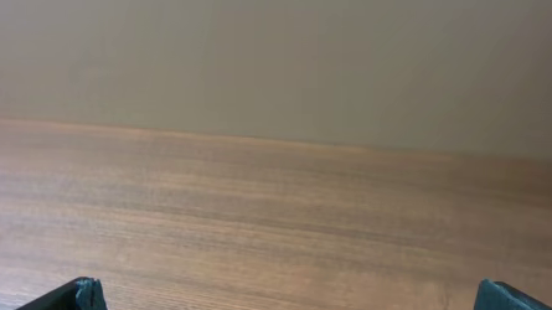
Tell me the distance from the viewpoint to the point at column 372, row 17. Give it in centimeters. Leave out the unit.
53.0

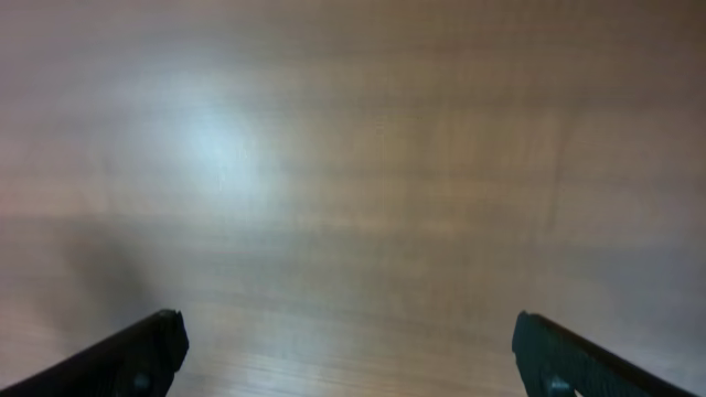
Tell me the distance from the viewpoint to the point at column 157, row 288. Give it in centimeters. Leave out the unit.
37.7

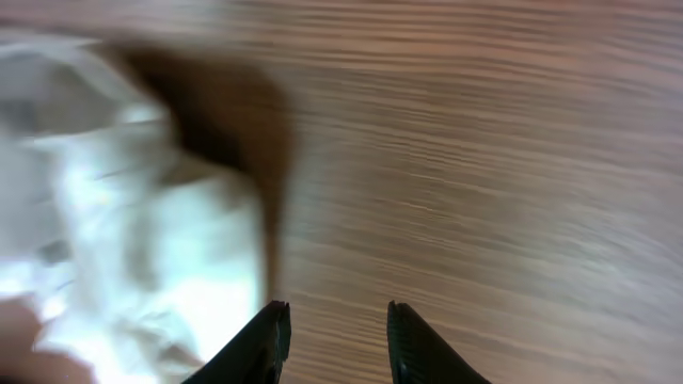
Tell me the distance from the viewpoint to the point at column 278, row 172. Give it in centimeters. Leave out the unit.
15.8

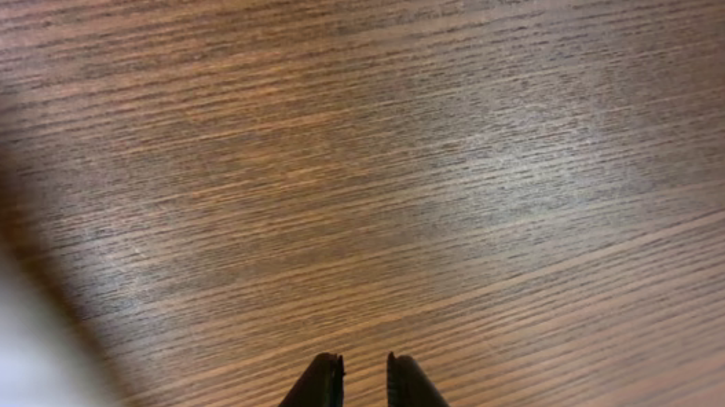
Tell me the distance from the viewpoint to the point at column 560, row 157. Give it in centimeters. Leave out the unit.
14.2

